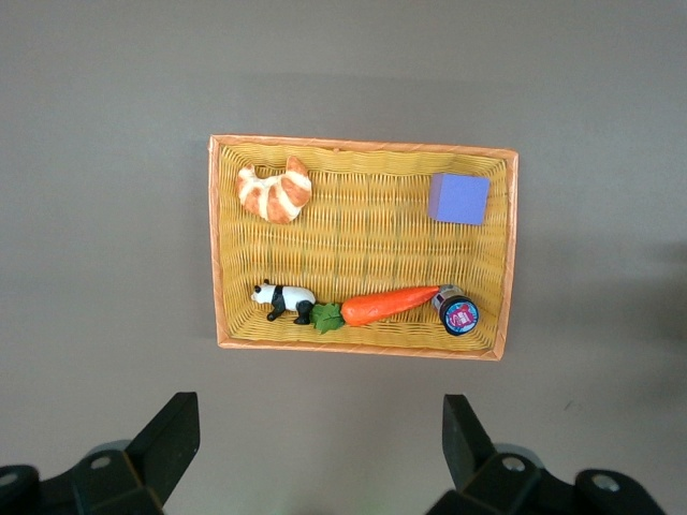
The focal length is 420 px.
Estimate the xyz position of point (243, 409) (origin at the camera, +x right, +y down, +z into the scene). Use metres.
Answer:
(-0.164, 0.233, 0.655)

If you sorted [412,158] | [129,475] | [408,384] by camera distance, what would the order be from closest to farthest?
[129,475]
[412,158]
[408,384]

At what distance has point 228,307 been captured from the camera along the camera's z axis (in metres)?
0.58

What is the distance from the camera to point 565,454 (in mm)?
668

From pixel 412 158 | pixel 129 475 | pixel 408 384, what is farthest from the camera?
pixel 408 384

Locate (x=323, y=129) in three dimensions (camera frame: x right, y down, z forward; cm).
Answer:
(-3.3, -18.7, 58.3)

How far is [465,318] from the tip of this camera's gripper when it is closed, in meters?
0.40

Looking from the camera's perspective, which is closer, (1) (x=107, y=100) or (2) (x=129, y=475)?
(2) (x=129, y=475)

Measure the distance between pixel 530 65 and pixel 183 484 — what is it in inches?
32.68

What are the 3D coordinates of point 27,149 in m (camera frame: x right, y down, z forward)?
(-0.455, -0.160, 0.587)

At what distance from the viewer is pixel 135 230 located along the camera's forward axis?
0.61 m

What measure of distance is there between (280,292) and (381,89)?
31.7 centimetres

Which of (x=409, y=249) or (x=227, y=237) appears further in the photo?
(x=409, y=249)

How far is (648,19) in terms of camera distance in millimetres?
557

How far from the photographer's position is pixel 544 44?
56.3 centimetres

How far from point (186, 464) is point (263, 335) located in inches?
17.80

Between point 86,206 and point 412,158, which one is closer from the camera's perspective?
point 412,158

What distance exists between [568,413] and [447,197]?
1.354 feet

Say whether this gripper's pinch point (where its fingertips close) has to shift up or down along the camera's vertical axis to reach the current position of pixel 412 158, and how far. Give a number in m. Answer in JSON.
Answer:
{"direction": "up", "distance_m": 0.198}

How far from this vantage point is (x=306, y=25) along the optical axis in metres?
0.56

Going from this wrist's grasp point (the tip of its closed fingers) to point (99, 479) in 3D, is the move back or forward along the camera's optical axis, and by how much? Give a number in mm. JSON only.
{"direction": "back", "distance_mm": 66}

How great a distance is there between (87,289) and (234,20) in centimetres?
44.3

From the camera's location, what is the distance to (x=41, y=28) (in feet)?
1.84

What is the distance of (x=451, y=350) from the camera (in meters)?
0.57

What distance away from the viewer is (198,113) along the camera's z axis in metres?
0.58

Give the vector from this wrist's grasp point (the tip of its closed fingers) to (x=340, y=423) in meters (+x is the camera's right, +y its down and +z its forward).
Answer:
(0.001, 0.194, 0.494)

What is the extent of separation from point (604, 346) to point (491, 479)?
65.4 cm
